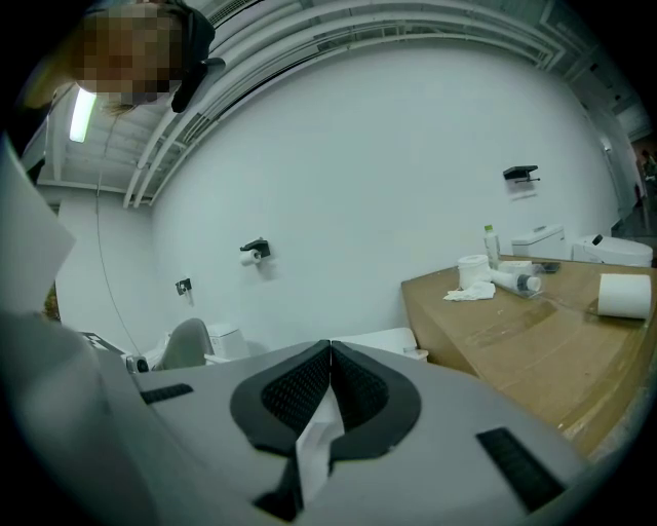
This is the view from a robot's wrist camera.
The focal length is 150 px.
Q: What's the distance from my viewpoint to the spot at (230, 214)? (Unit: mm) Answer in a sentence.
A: The distance between the lens and the spot at (230, 214) is 1043 mm.
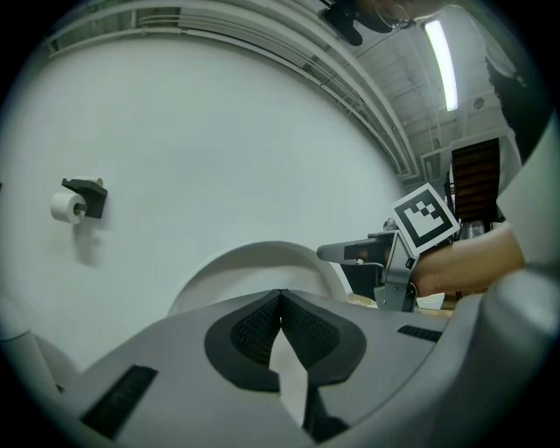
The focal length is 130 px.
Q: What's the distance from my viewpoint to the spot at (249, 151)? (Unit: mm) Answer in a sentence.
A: The distance between the lens and the spot at (249, 151) is 536 mm.
